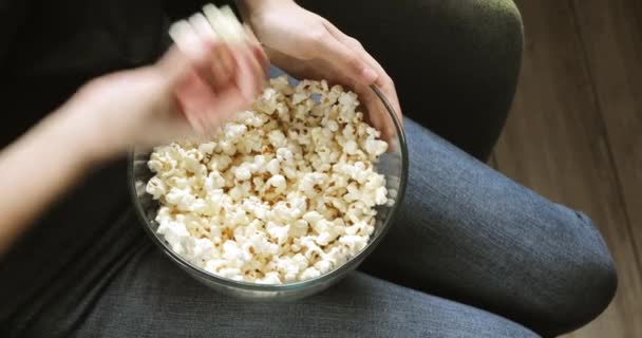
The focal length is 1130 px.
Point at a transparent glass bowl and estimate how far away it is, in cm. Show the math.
Pixel: (288, 289)
Opposite edges: (155, 243), (402, 194)
Size in pixels = sqrt((402 - 155)^2 + (243 - 194)^2) = 252 px
Real size ≈ 21.0 cm
Depth = focal length * real size / size in pixels = 1130 * 21.0 / 252 = 94.2 cm
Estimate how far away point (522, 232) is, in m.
1.095
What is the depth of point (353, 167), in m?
0.961
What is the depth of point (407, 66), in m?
1.117
